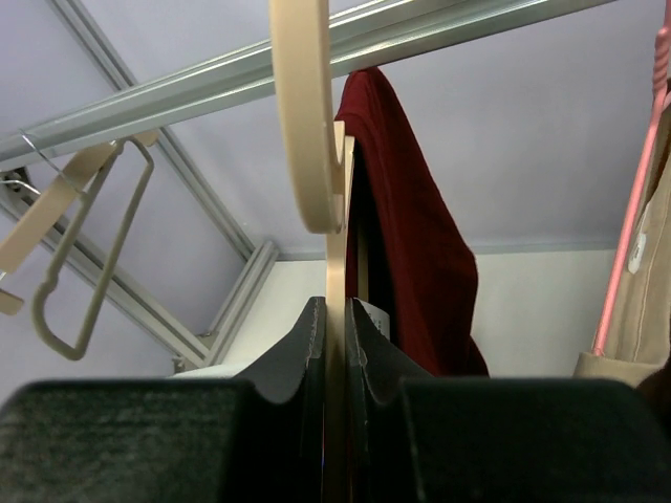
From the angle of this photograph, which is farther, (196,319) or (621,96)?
(196,319)

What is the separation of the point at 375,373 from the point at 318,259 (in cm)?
82.5

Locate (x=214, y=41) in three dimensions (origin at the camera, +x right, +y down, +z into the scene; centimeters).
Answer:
(-18.9, -32.3, 61.2)

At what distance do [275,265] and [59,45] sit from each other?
54.8cm

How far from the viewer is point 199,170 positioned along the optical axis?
2.755 feet

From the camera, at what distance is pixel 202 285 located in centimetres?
87.5

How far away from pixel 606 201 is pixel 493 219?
0.169m

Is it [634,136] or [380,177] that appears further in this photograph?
[634,136]

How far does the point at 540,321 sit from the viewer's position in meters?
0.614

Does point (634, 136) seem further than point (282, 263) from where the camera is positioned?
No

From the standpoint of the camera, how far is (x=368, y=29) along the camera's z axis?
0.760ft

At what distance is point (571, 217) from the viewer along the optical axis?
660mm

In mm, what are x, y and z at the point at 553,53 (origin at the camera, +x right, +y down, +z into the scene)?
(259, -246, 493)

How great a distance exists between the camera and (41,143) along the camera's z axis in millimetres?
388

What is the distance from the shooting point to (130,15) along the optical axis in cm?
62.1

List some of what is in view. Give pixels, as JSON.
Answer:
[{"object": "beige hanger", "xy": [307, 126]}]

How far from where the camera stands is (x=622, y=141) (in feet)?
1.787

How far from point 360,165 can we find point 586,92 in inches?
18.23
